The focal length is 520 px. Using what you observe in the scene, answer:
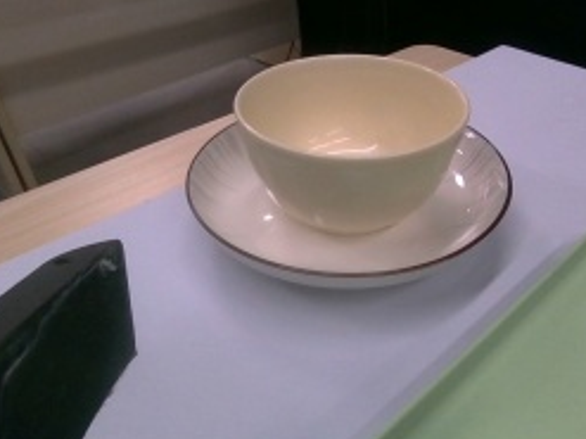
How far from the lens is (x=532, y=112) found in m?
0.40

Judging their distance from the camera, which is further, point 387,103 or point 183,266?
point 387,103

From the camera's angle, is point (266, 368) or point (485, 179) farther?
point (485, 179)

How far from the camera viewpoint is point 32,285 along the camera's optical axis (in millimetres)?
74

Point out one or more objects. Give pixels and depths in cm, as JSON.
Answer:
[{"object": "saucer", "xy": [456, 207], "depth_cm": 29.3}, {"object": "bowl", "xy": [349, 136], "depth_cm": 32.6}]

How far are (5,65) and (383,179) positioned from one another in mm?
1340

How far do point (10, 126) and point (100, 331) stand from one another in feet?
4.83

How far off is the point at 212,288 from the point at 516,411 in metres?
0.15

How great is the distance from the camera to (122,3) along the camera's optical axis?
1403 millimetres

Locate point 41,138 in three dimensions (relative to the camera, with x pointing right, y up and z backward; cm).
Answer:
(-72.0, 23.1, -151.2)

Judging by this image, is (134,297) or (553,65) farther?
(553,65)

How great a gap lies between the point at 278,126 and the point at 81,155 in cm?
145.8

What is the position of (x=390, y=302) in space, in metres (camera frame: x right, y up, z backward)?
(0.048, -0.041, -0.251)

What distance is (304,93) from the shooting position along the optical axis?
31.0 cm

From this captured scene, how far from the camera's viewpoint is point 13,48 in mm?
1283

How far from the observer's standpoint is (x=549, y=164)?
0.34m

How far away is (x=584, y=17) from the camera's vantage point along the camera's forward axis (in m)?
0.85

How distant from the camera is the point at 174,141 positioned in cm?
43.2
